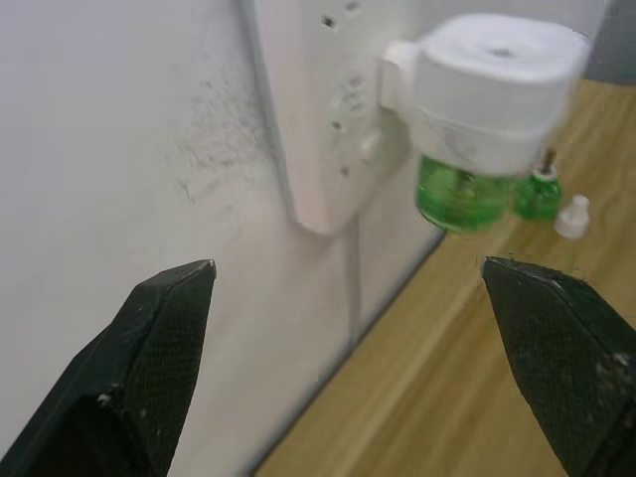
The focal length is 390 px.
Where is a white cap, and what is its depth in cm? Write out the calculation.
Pixel: (571, 216)
Opposite edges: (564, 237), (585, 196)
Span in the image = sqrt((585 - 564)^2 + (237 - 196)^2) = 46 px
Actual span: about 4.7 cm
Distance = focal length * actual span / span in the image = 390 * 4.7 / 46 = 39.8 cm
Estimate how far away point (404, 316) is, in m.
0.383
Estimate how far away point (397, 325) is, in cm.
37.8
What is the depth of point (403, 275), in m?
0.414
